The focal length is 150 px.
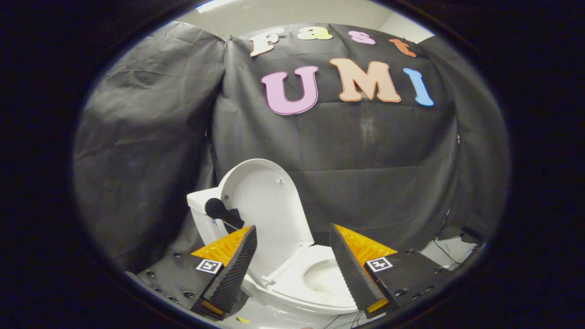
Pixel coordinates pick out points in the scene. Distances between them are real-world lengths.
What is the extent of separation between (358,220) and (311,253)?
35.3 cm

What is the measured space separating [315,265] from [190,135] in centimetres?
80.7

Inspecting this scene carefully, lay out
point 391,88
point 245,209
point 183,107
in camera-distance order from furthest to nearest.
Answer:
point 391,88
point 183,107
point 245,209

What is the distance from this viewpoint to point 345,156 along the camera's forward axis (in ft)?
2.21

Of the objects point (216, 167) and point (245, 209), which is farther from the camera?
point (216, 167)

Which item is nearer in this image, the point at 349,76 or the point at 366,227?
the point at 349,76

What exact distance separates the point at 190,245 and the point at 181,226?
0.349ft

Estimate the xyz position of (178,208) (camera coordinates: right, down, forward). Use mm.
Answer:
(-516, 191, 485)

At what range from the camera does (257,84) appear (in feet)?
2.27

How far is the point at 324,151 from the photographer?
0.69 metres

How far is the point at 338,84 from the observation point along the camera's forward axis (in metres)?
0.59

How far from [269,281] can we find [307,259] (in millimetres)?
166

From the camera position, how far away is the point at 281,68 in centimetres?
63.8

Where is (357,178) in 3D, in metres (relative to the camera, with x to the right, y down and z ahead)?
(0.286, 0.043, 0.670)

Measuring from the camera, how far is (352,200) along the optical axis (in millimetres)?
680

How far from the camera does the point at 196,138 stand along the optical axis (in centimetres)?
60.8

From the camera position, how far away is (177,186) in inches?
19.49
